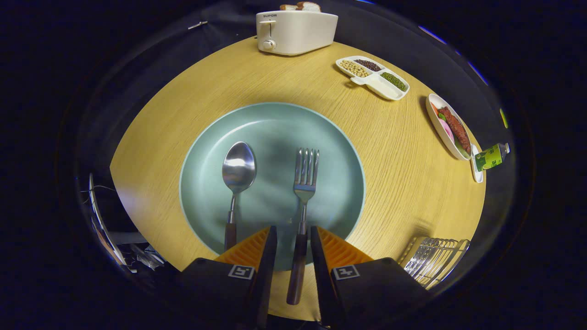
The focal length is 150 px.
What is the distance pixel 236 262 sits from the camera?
0.074 meters

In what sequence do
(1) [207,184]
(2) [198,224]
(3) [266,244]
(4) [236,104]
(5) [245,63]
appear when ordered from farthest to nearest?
(5) [245,63]
(4) [236,104]
(1) [207,184]
(2) [198,224]
(3) [266,244]

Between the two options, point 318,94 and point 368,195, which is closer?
point 368,195

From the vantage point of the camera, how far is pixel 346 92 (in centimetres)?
22.1

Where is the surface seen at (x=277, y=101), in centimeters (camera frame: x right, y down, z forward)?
(-3.0, -12.1, 20.3)

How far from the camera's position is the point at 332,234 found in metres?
0.121

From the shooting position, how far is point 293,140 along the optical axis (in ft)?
0.578

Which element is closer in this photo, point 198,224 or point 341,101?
point 198,224

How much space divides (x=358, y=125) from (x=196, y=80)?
1.171ft

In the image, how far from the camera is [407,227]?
160 mm

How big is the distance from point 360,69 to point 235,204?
0.363 m

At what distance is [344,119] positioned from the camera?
0.200 meters

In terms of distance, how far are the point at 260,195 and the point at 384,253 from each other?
189 mm

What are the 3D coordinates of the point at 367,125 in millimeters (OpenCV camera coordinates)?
(105, -79, 200)

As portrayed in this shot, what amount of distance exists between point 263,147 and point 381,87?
265mm

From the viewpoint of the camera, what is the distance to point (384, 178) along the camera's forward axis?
0.178 metres

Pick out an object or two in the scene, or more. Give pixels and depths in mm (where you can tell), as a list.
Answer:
- spoon (238, 172): 160 mm
- wire cutlery holder (435, 261)
- teal plate (275, 121): 177 mm
- white toaster (293, 32)
- fork (306, 178): 163 mm
- small green bottle (491, 157)

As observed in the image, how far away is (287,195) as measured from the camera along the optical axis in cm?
16.0
